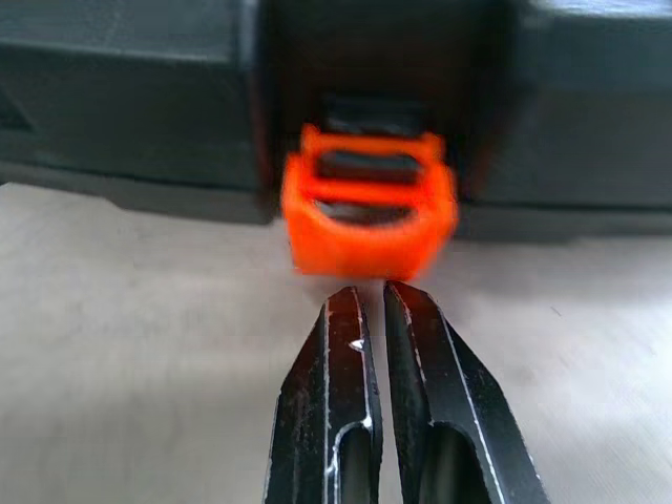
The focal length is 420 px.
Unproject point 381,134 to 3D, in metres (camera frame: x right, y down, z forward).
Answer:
(0.009, -0.021, 0.076)

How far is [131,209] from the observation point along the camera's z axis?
3.94 inches

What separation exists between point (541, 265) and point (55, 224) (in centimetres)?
12.5

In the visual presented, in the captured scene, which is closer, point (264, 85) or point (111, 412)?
point (264, 85)

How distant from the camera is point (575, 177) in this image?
2.94 inches

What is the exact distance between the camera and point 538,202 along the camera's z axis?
82 millimetres

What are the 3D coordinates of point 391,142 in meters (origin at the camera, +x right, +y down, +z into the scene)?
(0.011, -0.020, 0.075)

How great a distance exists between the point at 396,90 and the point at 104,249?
0.080m

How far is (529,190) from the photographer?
0.079 meters

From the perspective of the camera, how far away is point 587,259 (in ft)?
0.352

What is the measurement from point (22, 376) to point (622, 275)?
0.145 m

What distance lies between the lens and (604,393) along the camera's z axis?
0.094 metres

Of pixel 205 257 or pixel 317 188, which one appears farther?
pixel 205 257

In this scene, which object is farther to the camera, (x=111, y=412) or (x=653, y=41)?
(x=111, y=412)

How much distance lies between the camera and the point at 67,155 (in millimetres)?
79

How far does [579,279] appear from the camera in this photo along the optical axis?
0.105m

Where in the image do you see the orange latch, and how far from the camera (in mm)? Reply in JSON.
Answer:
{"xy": [368, 200], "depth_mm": 78}
